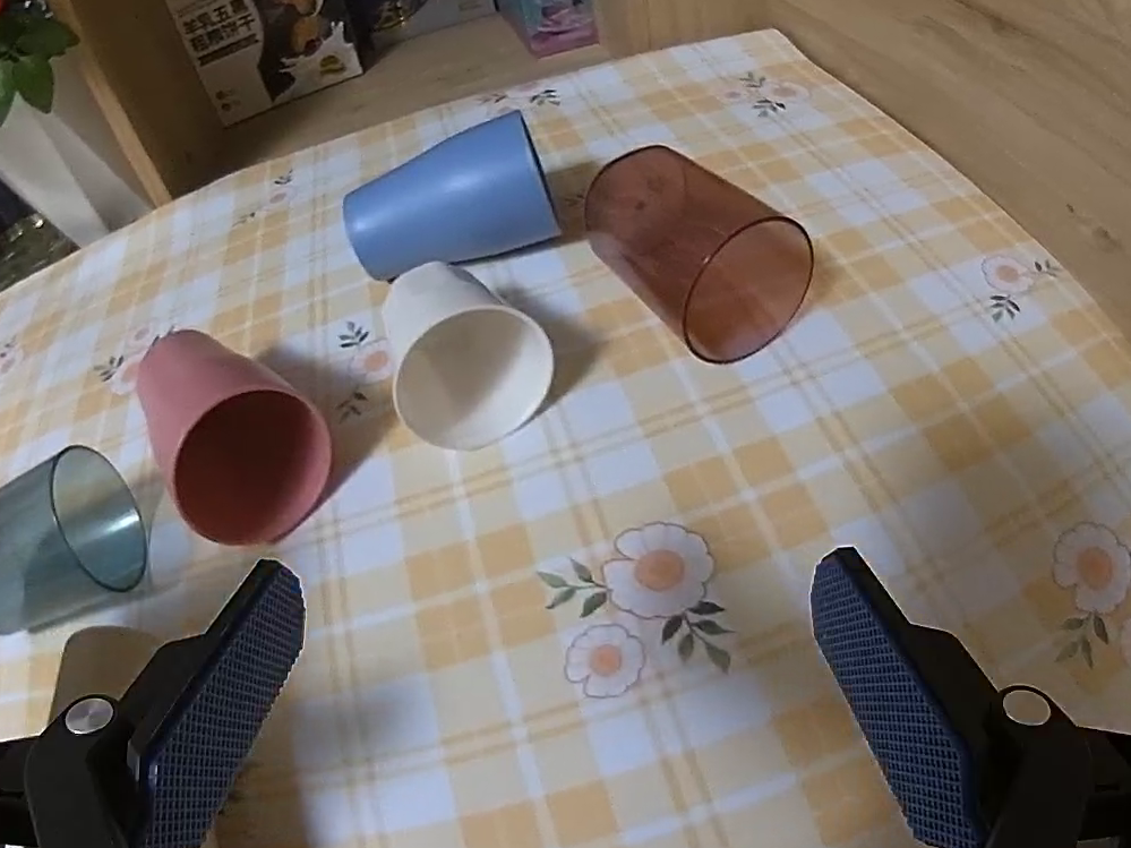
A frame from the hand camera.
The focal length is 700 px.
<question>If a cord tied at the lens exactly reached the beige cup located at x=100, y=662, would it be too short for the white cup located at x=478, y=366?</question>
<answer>yes</answer>
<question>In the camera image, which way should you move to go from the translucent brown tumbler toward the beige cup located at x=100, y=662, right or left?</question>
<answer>left</answer>
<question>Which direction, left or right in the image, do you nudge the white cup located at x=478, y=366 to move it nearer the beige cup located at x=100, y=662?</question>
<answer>left</answer>
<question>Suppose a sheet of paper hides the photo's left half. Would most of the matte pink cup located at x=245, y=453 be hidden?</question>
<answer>yes</answer>
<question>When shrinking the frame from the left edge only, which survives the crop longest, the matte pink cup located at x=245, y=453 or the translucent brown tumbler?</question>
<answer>the translucent brown tumbler</answer>
